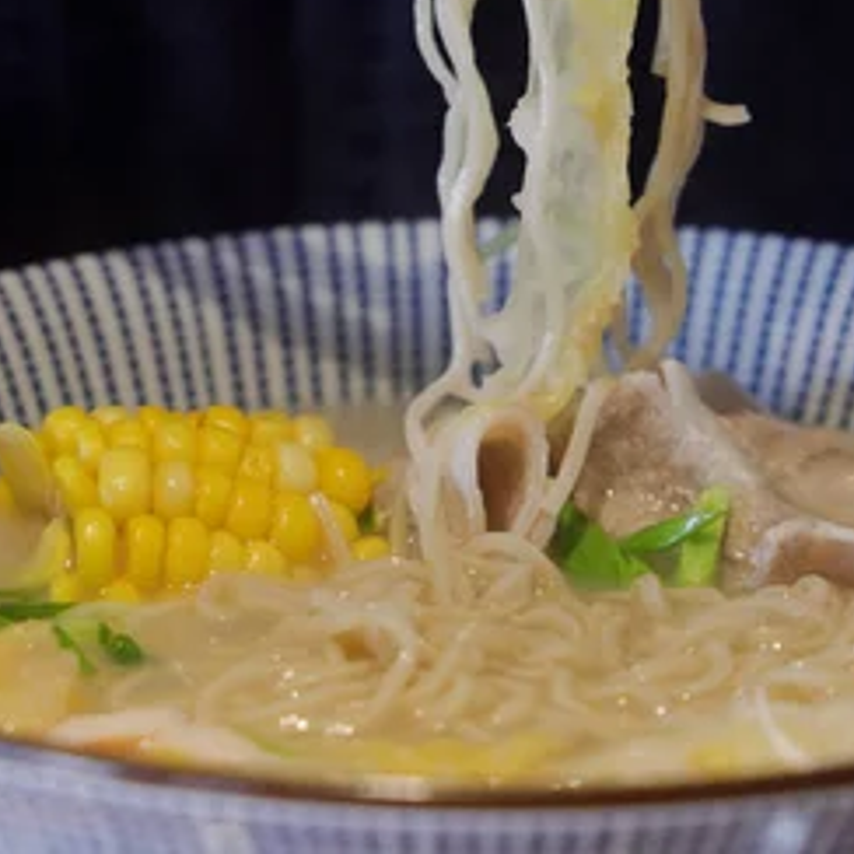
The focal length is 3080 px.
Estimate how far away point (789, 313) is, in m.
0.440
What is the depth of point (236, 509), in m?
0.387
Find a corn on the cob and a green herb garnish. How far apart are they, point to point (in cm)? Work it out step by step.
Corn on the cob: at (180, 498), depth ≈ 38.7 cm
Green herb garnish: at (645, 547), depth ≈ 38.8 cm
Gap across the image ≈ 5.9 cm
Depth gap = 38.8 − 38.7 = 0.1 cm
Total distance = √(gap across the image² + depth gap²) = √(5.9² + 0.1²) = 5.9 cm
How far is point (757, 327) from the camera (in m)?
0.441
